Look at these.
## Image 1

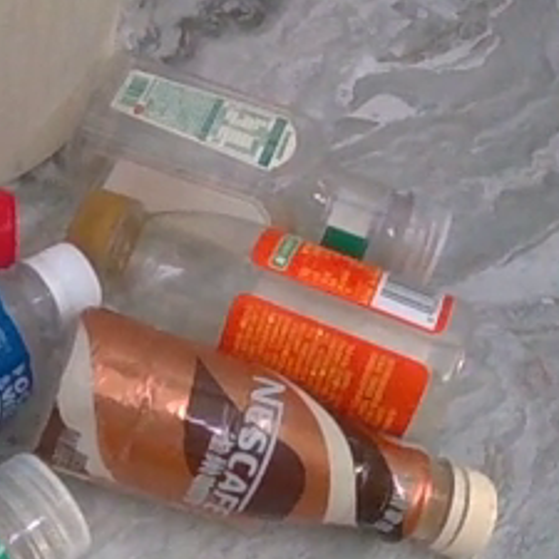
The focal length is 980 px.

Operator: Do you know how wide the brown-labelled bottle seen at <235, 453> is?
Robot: 4.6 centimeters
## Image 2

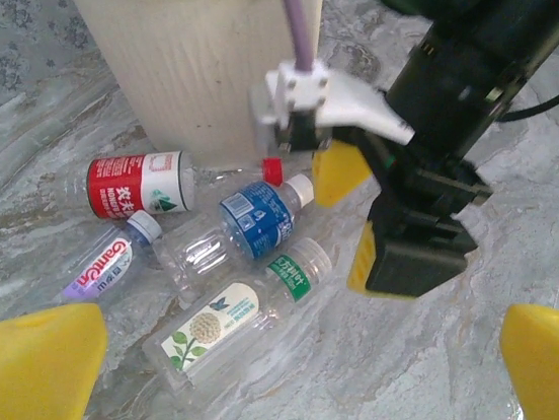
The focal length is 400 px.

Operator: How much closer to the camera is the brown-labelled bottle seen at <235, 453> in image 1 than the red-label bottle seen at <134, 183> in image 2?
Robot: 6.5 centimeters
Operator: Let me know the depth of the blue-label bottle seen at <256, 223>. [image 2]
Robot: 35.5 centimeters
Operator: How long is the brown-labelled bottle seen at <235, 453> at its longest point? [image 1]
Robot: 16.1 centimeters
